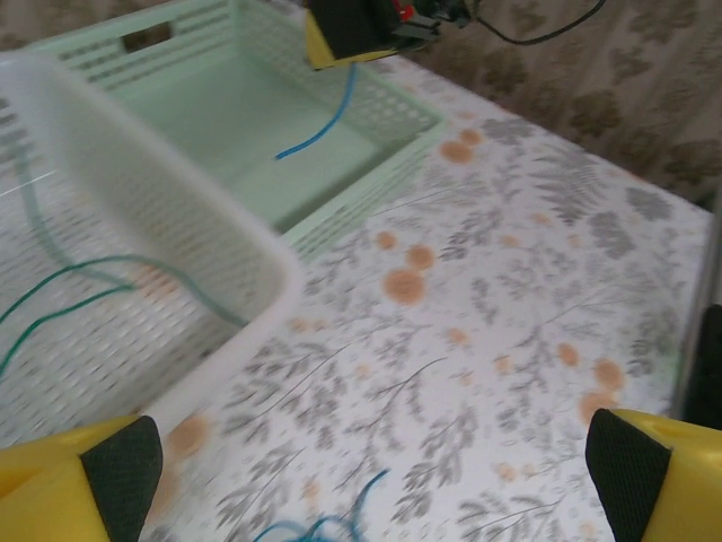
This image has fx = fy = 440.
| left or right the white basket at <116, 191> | Left. |
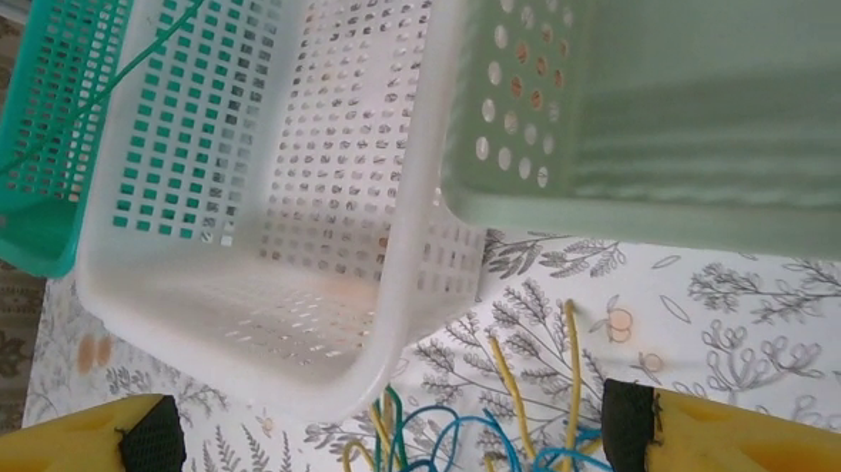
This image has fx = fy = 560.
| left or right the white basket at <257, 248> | Left. |
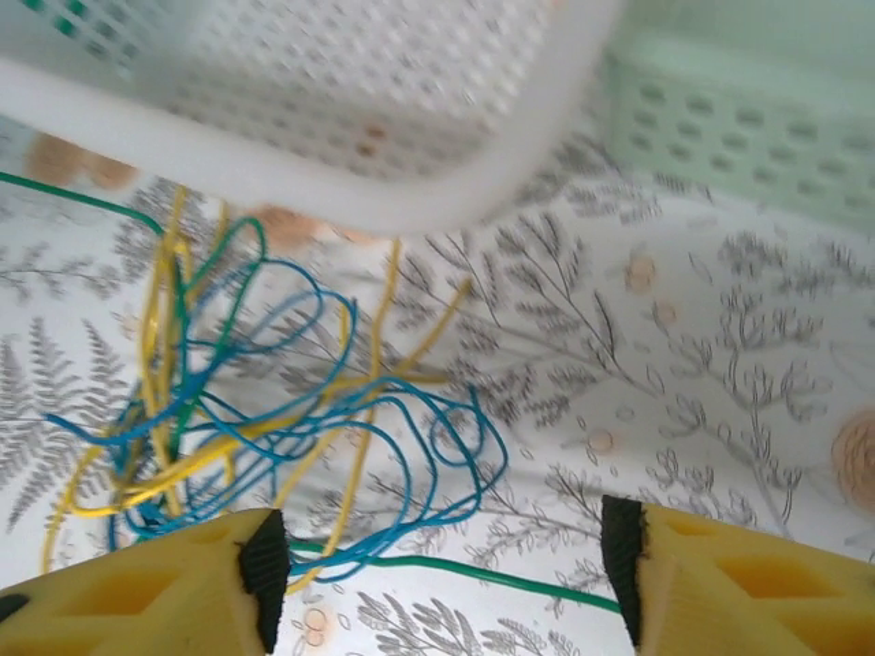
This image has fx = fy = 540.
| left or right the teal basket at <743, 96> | Right. |
